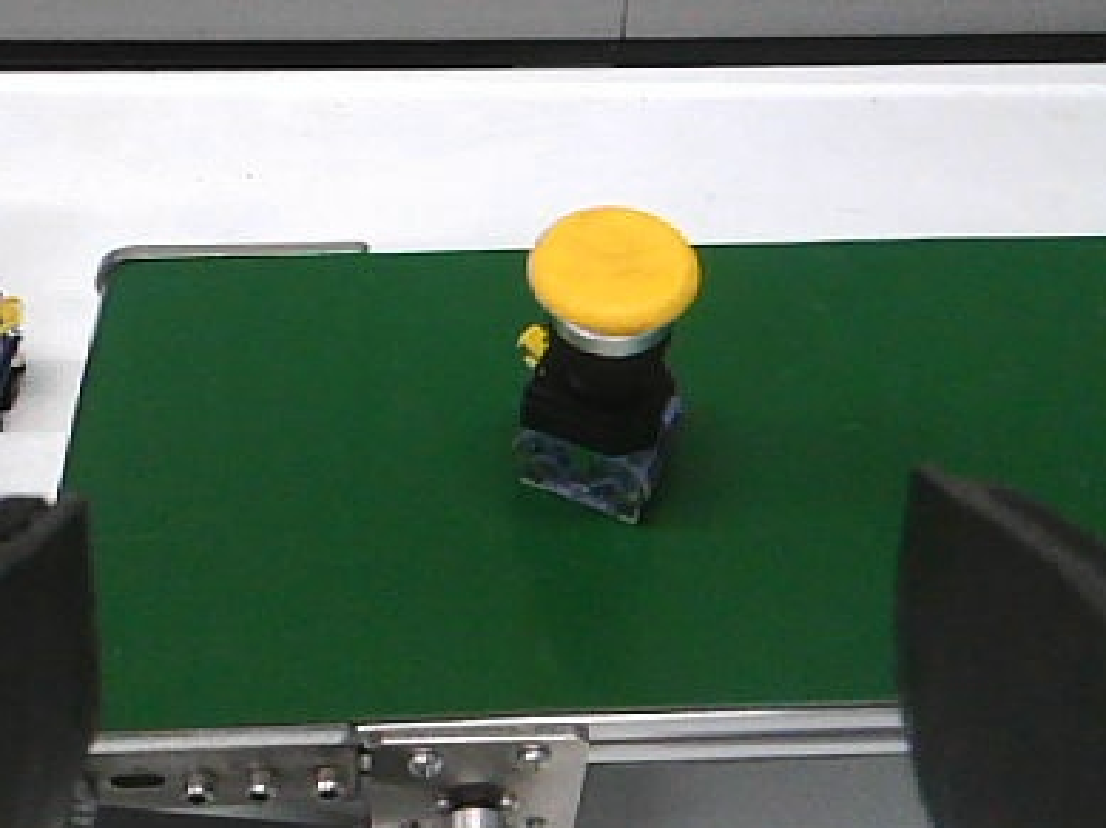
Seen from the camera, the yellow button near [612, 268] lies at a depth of 31 centimeters.
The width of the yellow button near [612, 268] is 4 centimeters.
